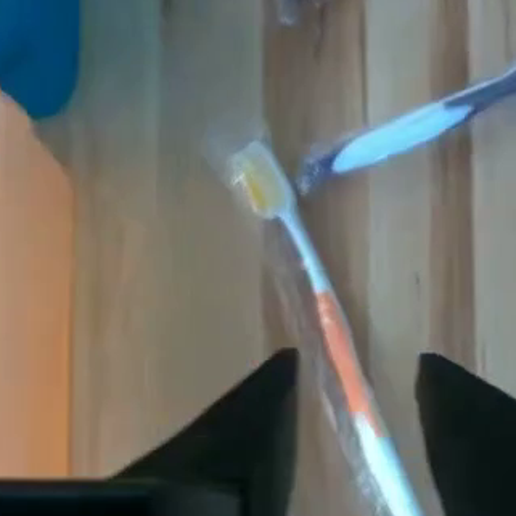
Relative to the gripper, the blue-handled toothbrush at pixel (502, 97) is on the right.
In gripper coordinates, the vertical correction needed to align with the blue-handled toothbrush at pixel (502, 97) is 5.9 centimetres up.
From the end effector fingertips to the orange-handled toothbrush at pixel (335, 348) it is 10.7 centimetres.
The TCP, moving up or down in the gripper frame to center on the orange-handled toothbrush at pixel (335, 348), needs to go 3.9 centimetres down.
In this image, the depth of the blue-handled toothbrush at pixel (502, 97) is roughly 22.3 centimetres.
